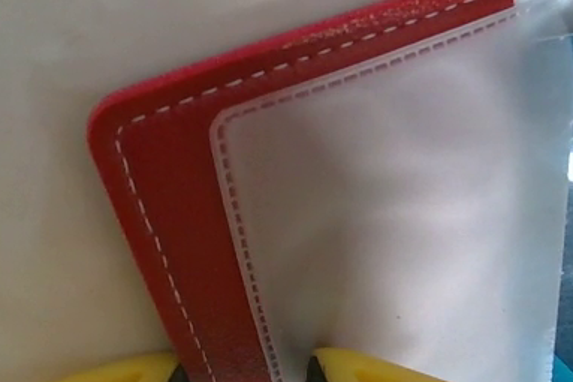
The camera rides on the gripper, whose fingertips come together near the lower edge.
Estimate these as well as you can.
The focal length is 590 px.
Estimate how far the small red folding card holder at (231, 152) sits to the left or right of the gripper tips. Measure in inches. left 0.1 inches
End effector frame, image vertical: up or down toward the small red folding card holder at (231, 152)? up
